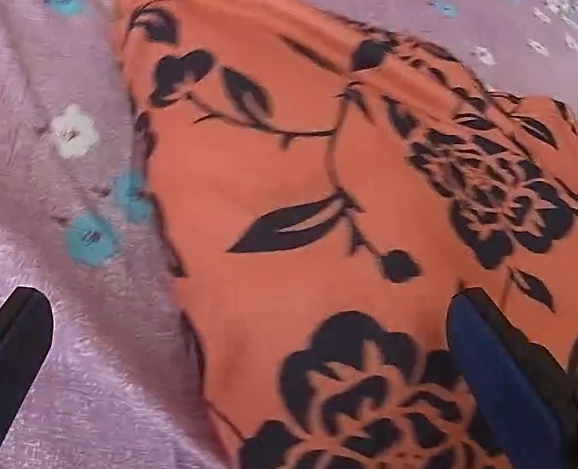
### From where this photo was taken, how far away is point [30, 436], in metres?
Depth: 0.136 metres.

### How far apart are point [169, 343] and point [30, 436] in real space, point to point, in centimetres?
6.1 centimetres or so.

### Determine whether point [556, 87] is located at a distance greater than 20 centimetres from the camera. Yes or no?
yes

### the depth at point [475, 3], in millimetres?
That's 382 millimetres.

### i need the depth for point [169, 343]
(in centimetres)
Somewhere near 16.9 centimetres.

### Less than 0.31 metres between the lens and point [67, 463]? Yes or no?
yes

